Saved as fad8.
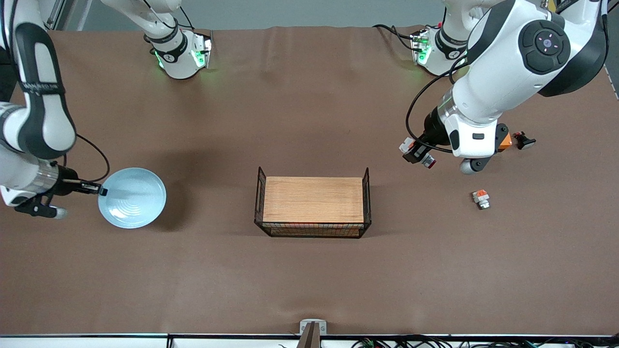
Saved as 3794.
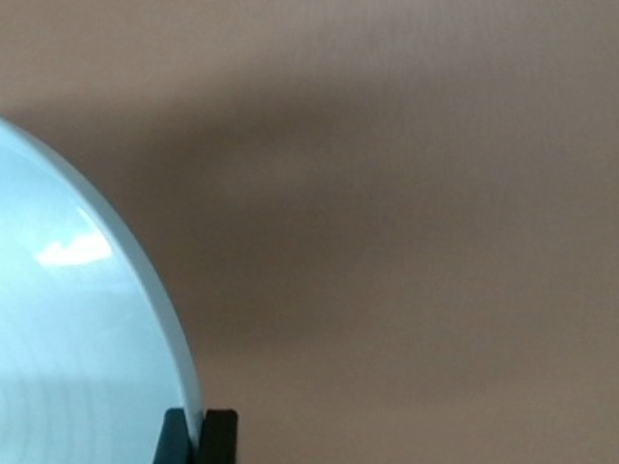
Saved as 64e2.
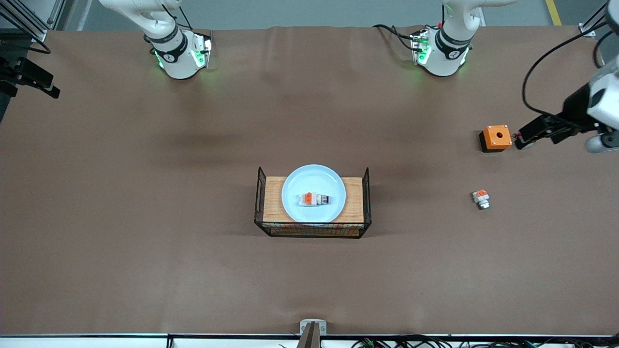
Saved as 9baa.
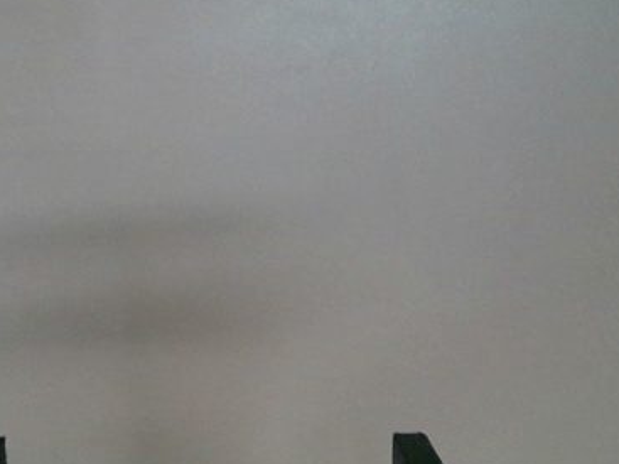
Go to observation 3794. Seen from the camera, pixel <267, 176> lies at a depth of 0.321 meters.
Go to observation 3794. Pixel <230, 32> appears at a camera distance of 0.302 meters.
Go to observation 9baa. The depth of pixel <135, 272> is 0.644 meters.
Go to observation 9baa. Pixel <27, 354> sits 0.653 meters from the camera.
